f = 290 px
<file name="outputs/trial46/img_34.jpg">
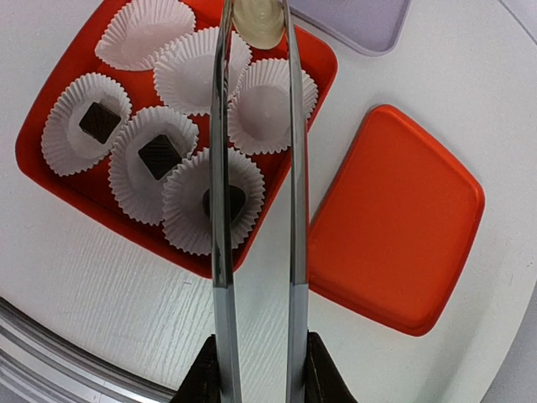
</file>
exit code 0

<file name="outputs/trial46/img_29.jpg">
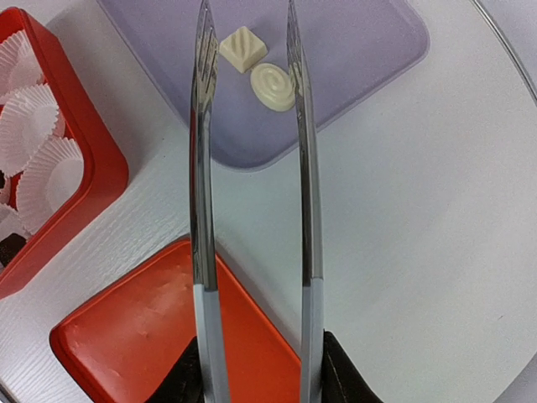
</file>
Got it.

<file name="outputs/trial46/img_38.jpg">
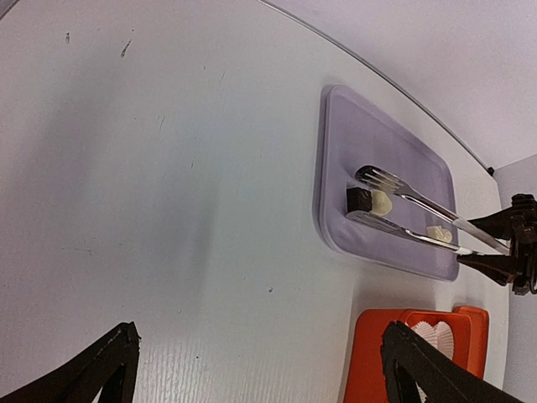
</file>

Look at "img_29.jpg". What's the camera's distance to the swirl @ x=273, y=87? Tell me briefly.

Around 19.0 cm.

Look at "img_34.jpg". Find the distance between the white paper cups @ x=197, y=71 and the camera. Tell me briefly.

Its depth is about 22.0 cm.

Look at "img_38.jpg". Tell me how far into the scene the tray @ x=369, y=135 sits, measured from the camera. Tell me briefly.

Around 36.1 cm.

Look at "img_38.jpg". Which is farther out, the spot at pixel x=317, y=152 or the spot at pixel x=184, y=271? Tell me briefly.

The spot at pixel x=317, y=152 sits farther back.

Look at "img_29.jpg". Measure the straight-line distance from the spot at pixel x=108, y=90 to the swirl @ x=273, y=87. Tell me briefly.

I'd say 12.9 cm.

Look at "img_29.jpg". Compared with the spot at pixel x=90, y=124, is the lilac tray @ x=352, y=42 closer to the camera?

no

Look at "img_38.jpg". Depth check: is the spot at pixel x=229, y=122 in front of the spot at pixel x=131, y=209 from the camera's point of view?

no

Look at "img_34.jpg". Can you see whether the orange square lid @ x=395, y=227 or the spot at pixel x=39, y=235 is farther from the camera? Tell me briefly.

The orange square lid @ x=395, y=227 is more distant.

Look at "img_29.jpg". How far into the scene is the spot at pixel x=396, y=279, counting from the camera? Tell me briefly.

Estimated at 21.3 cm.

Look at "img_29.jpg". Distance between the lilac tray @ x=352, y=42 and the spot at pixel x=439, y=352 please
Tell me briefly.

I'd say 29.4 cm.

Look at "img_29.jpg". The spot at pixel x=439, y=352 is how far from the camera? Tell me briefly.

Estimated at 22.0 cm.

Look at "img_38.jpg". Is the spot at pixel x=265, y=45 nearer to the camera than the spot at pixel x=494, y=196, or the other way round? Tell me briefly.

The spot at pixel x=265, y=45 is closest.

